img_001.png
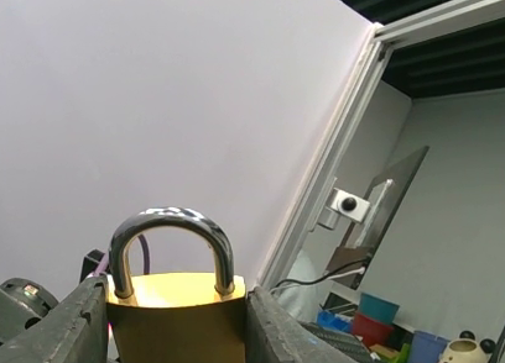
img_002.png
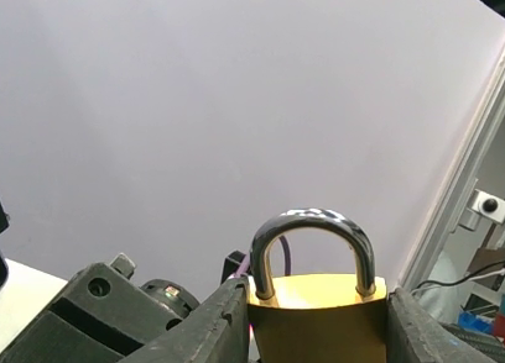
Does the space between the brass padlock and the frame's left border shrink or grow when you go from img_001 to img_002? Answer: grow
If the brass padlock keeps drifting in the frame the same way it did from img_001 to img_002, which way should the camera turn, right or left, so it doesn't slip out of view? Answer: right
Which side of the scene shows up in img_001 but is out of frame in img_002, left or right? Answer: right
